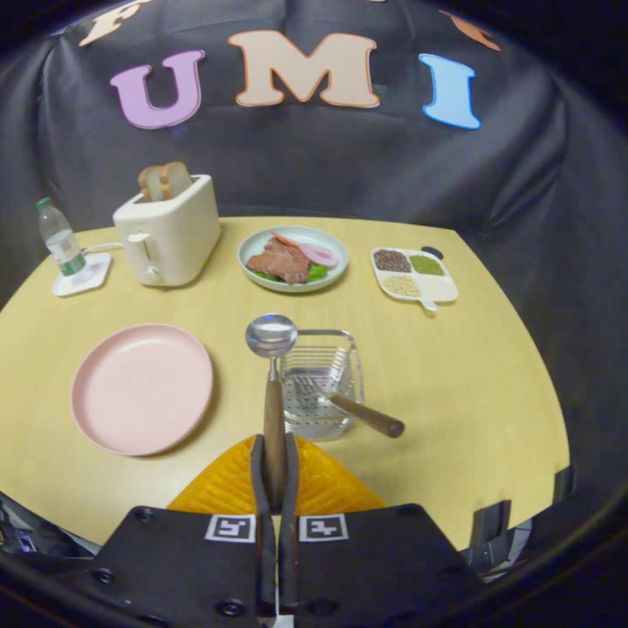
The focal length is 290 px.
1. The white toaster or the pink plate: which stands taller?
The white toaster.
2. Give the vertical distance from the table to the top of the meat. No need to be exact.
2 inches.
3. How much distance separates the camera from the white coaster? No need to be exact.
21 inches.
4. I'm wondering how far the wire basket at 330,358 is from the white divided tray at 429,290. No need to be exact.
11 inches.
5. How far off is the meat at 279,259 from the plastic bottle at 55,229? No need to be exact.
18 inches.
